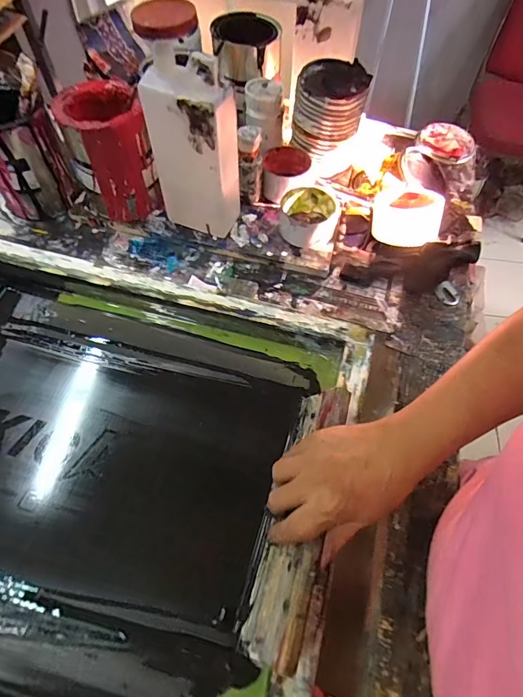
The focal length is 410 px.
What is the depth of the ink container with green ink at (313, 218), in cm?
59.3
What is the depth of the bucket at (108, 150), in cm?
56.3
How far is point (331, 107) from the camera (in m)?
0.574
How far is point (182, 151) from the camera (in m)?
0.490
